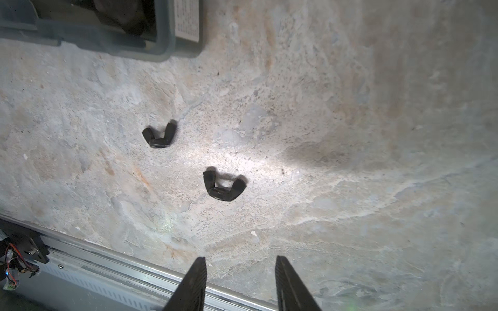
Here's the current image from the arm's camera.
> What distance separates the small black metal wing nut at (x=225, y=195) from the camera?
~165 millimeters
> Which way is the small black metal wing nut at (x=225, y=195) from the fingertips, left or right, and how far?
17 millimeters left
